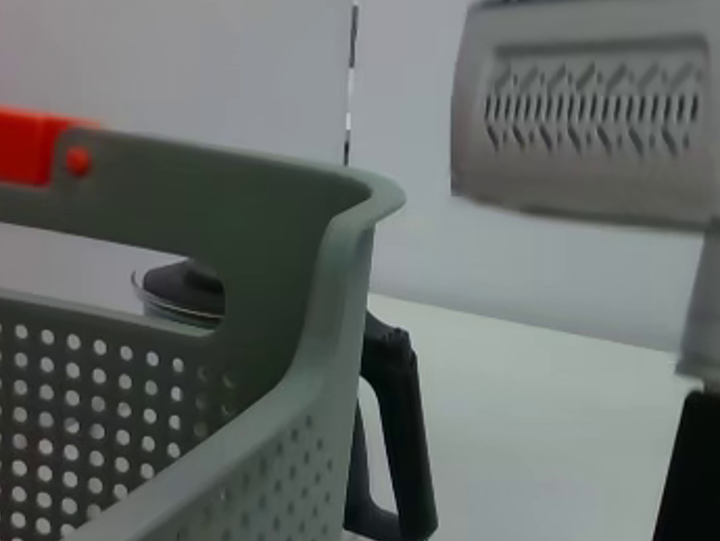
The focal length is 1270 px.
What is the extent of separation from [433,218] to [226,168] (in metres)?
0.544

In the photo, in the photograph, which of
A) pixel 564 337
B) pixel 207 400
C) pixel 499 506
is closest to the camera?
pixel 207 400

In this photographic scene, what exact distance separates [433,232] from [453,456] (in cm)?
29.9

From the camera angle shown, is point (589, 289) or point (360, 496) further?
point (589, 289)

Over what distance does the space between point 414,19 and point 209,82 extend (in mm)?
211

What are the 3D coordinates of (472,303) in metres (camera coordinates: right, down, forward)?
(0.084, 0.025, 0.941)

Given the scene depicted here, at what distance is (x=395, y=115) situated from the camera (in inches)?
36.83

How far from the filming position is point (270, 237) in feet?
1.319

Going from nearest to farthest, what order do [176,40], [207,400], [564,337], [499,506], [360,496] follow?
[207,400] → [360,496] → [499,506] → [176,40] → [564,337]

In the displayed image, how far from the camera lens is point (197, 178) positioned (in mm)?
411

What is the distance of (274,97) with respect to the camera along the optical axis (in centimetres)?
83.9

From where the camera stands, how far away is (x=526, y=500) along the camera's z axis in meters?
0.625

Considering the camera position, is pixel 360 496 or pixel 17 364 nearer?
pixel 17 364

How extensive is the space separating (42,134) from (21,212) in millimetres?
27

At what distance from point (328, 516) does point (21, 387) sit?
145mm

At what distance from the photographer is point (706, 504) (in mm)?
262

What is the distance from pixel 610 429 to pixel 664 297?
7.48 inches

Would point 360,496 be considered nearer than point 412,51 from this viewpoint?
Yes

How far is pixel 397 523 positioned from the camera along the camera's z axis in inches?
20.82

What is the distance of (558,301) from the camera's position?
91.5 centimetres

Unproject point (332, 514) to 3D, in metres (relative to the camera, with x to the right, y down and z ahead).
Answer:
(-0.008, 0.071, 0.369)

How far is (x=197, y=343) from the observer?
427mm

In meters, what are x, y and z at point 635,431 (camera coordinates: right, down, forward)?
(0.159, 0.093, 0.723)
